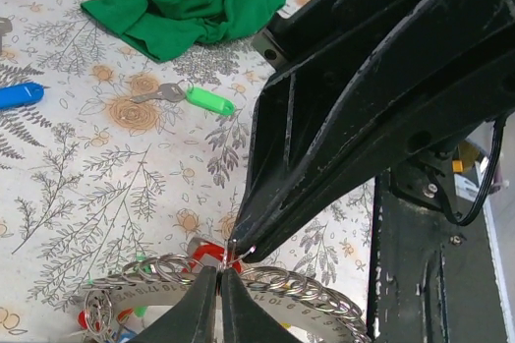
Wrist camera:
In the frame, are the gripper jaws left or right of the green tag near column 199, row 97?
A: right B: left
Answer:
A: right
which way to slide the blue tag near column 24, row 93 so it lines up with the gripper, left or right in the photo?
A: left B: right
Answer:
B: right
